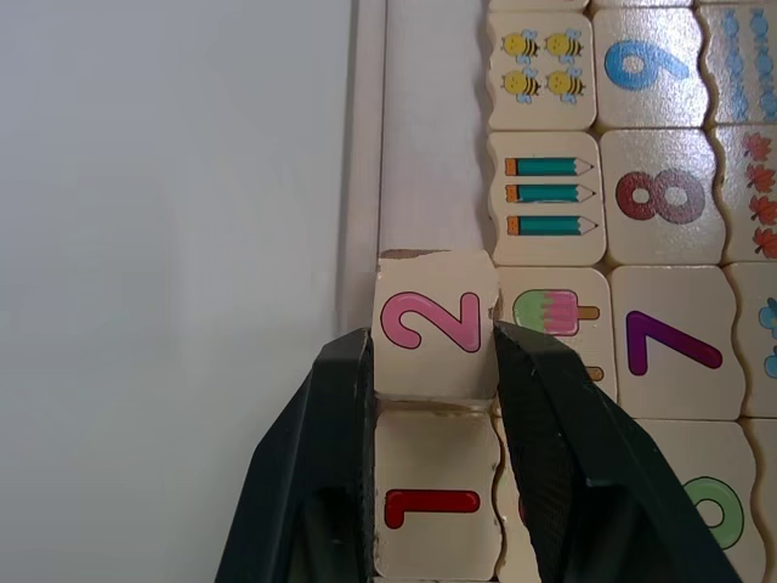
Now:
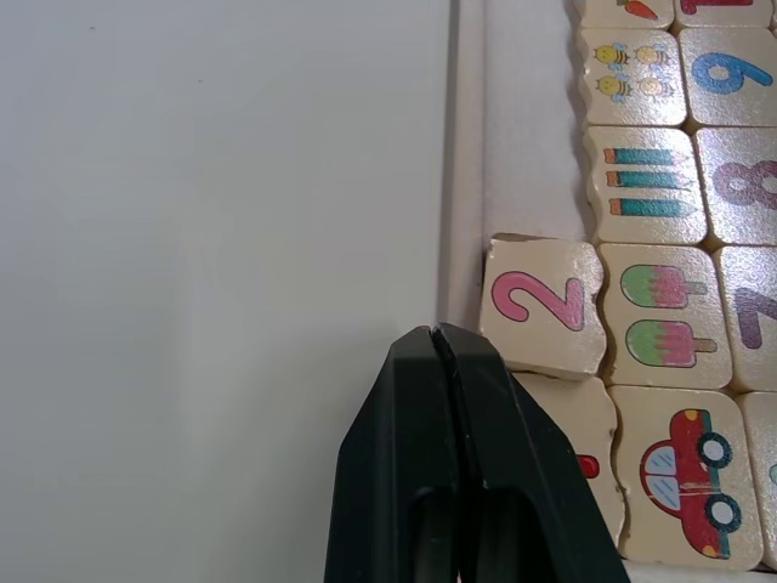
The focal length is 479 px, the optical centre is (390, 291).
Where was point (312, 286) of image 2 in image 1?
[204, 321]
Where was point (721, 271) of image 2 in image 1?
[615, 293]
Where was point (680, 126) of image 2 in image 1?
[587, 130]
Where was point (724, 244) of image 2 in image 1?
[620, 264]
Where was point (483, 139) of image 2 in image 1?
[380, 149]
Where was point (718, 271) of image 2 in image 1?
[612, 293]
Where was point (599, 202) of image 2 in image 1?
[497, 219]
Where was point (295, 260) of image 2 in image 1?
[186, 293]
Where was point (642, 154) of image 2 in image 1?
[545, 164]
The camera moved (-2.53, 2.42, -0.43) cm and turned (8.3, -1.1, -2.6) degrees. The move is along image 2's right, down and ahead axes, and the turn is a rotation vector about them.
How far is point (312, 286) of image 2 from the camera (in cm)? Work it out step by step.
In image 1: (204, 321)
Lens distortion: small
Corrected for the turn = (204, 321) rotated by (-8.3, 1.1, 2.6) degrees = (208, 383)
Parallax in x = 208 − 312 = -104 px
Pixels from centre = 208 − 390 = -182 px
Depth = (focal length × move right − pixels from centre × move ahead) / parallax = (479 × (-2.53) − (-182) × (-0.43)) / (-104) = (-1211.87 − 78.26) / (-104) = -1290.13 / (-104) = 12.4 cm
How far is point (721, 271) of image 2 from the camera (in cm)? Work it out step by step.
In image 1: (615, 293)
Lens distortion: small
Corrected for the turn = (615, 293) rotated by (-8.3, 1.1, 2.6) degrees = (627, 374)
Parallax in y = 374 − 271 = 103 px
Pixels from centre = 374 − 291 = 83 px
Depth = (focal length × move down − pixels from centre × move ahead) / parallax = (479 × 2.42 − 83 × (-0.43)) / 103 = (1159.18 − (-35.69)) / 103 = 1194.87 / 103 = 11.6 cm
